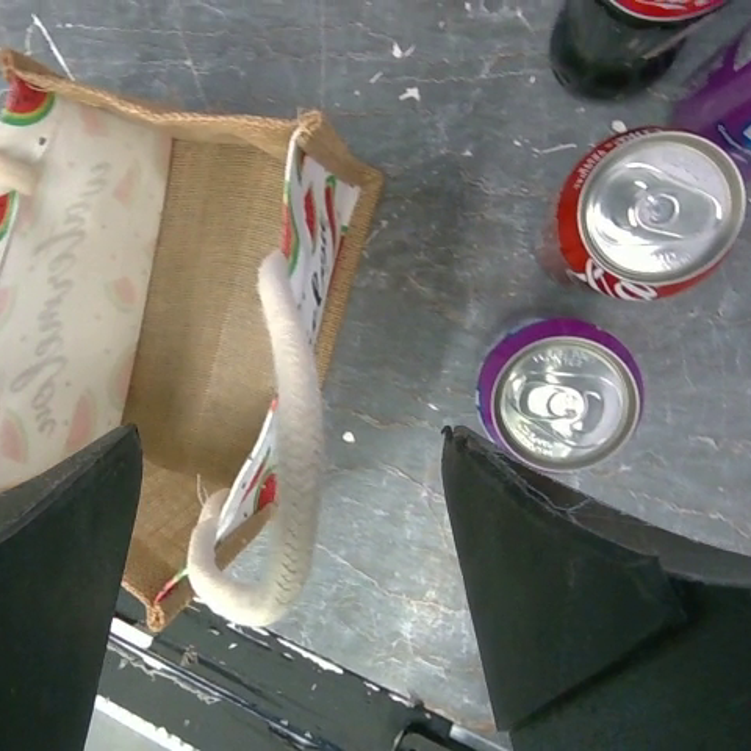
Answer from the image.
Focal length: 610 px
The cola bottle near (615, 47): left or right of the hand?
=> right
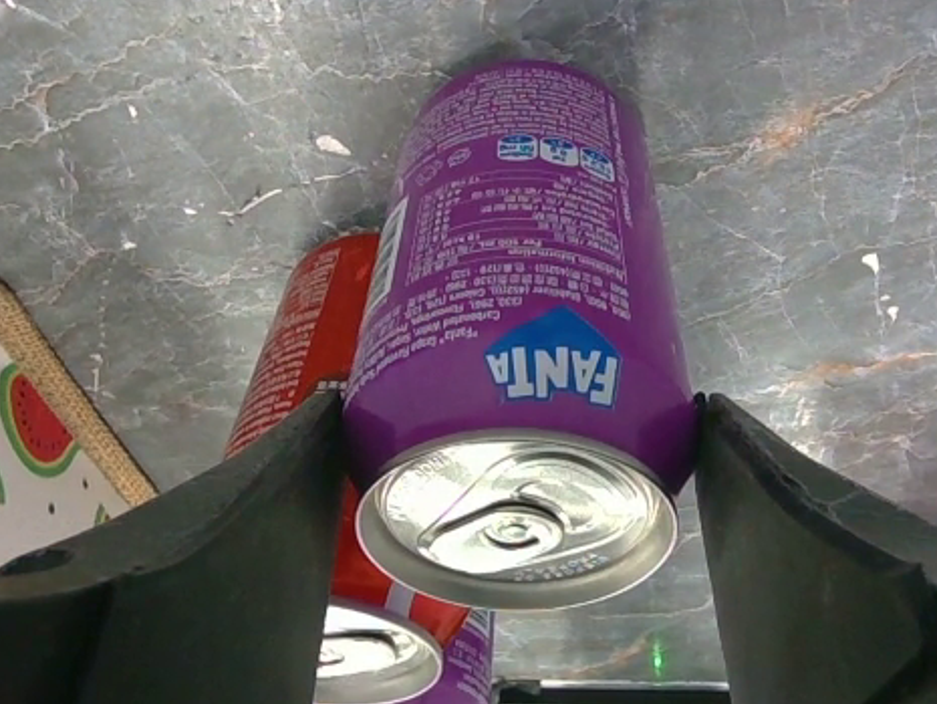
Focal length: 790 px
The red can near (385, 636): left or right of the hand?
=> left
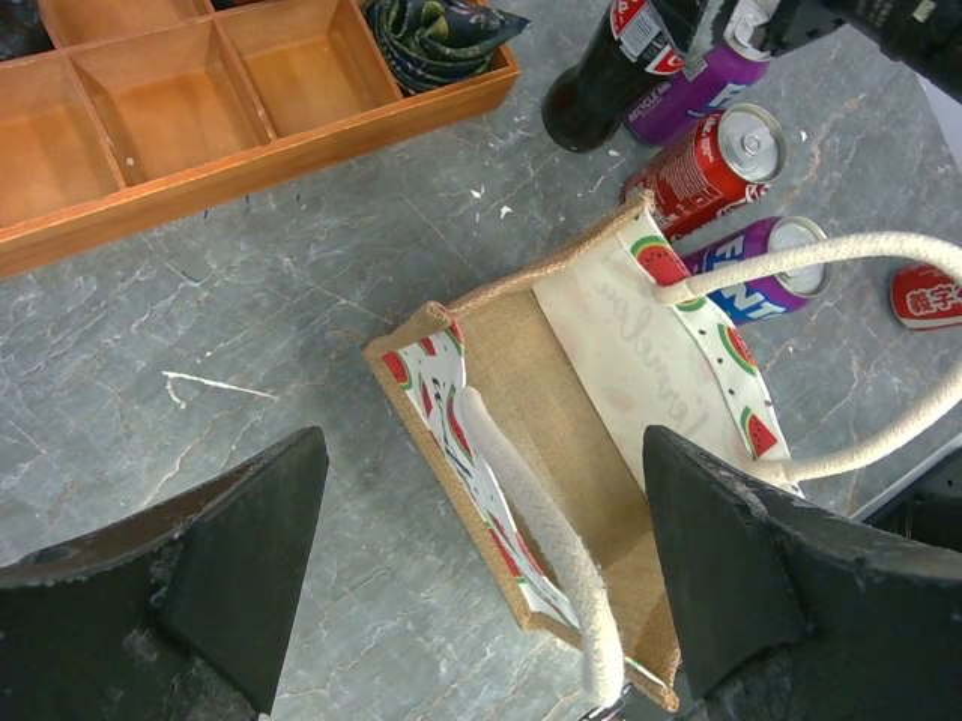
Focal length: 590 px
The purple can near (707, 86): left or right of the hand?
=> right
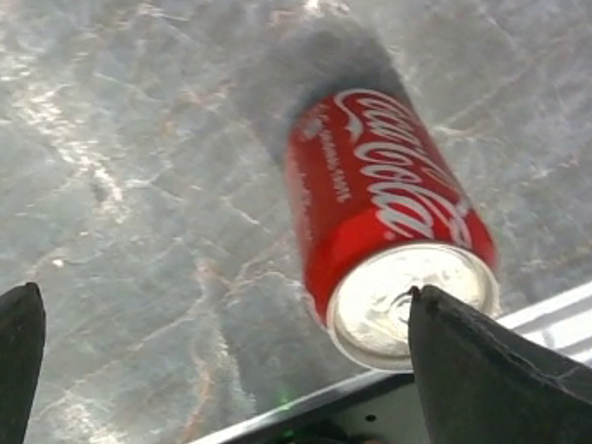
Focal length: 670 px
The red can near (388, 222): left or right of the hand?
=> right
